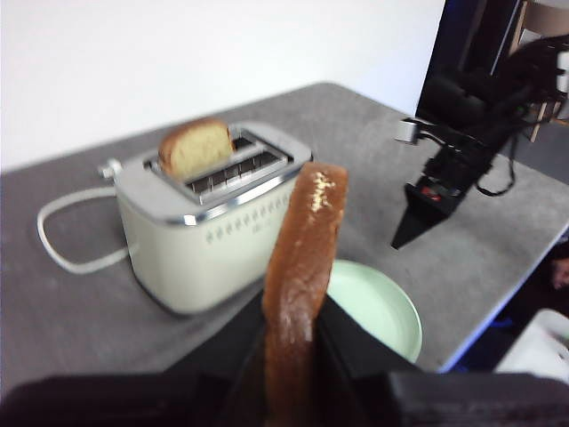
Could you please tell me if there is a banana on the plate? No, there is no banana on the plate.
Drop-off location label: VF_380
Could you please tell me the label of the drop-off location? VF_380
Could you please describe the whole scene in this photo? A cream and silver toaster with a slice of bread sticking out of it sits on a grey tabletop, next to a pale green plate. In the foreground, dark gripper jaws hold a brown item that looks like a piece of bread seen from its crust edge. A black robotic arm reaches in from the right.
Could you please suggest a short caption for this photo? Robot making toast at a grey table
Distance from camera to point [173, 138]: does it exceed 300 millimeters? Yep
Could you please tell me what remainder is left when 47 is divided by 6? The remainder is 5, since 6 times 7 is 42.
Distance of point [95, 284] from the lens in mm? 574
